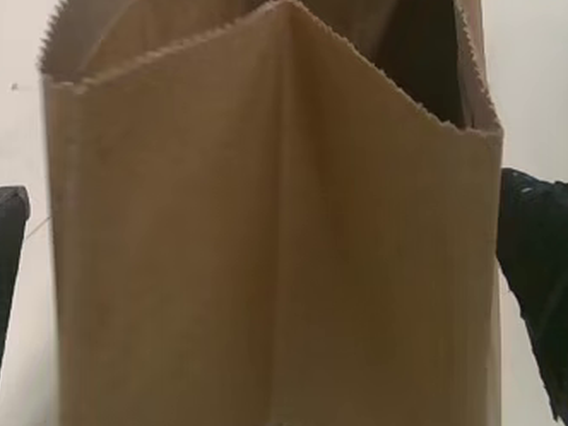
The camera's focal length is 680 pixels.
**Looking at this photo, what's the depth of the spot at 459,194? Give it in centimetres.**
Somewhere near 8.6 centimetres.

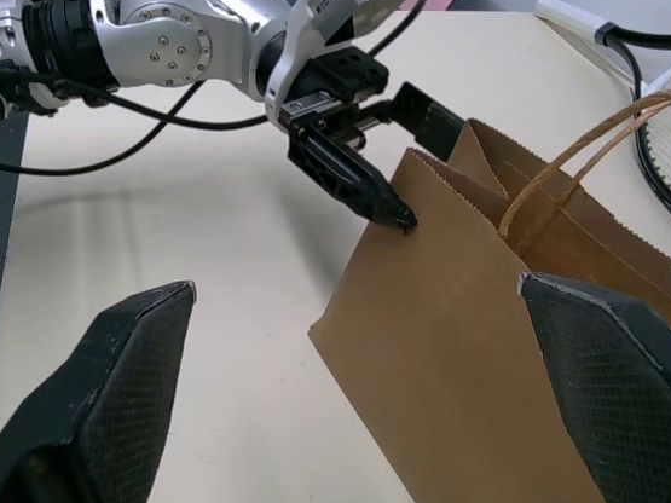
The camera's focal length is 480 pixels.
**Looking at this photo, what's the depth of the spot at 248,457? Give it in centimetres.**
Somewhere near 26.0 centimetres.

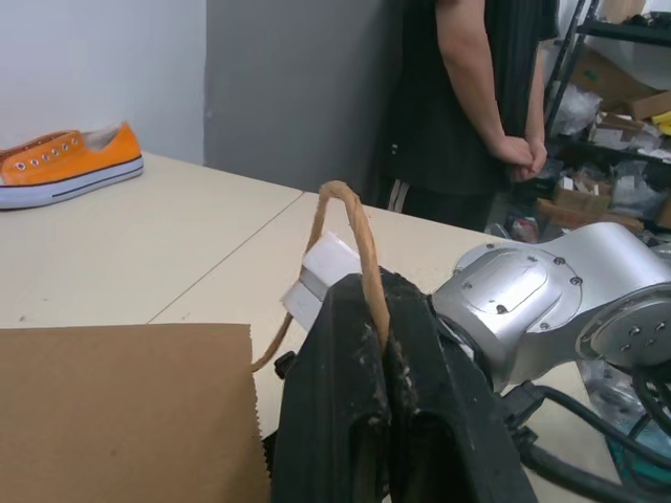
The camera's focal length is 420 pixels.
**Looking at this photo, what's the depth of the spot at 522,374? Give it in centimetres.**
Somewhere near 18.9 centimetres.

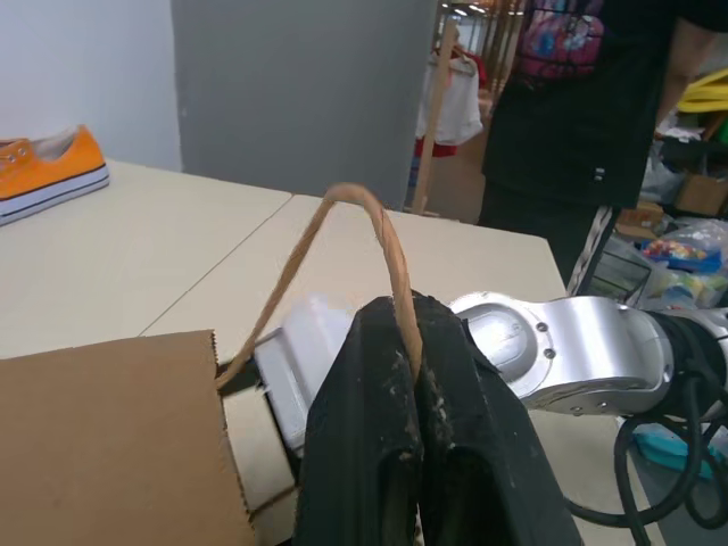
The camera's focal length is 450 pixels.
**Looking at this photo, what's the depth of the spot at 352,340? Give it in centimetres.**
Somewhere near 7.1 centimetres.

